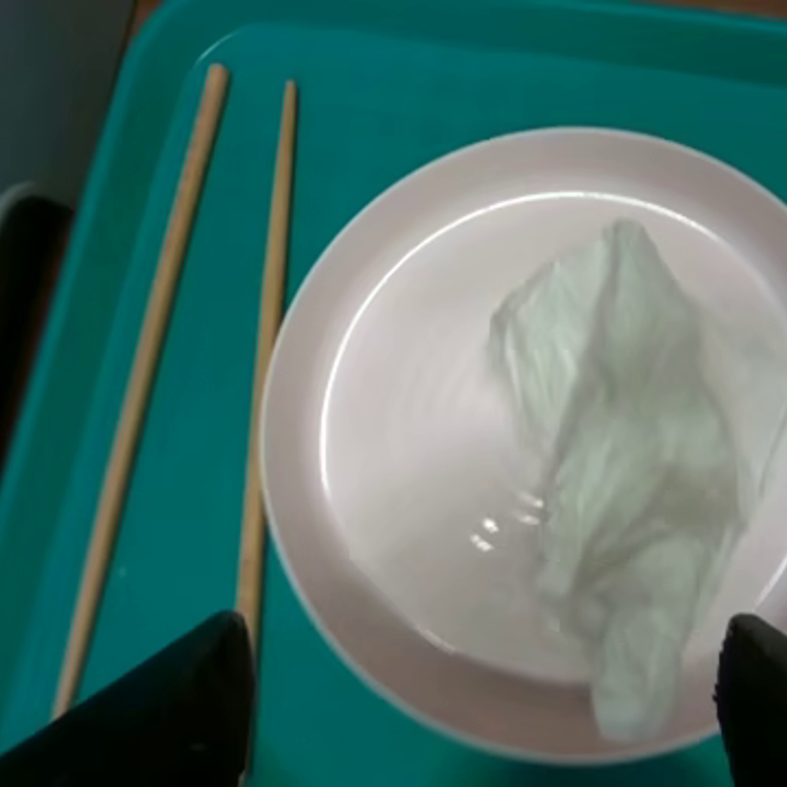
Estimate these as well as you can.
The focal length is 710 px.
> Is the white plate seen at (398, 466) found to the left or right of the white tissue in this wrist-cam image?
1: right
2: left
2
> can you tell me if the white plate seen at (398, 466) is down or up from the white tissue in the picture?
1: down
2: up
1
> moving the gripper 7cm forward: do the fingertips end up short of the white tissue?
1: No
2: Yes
2
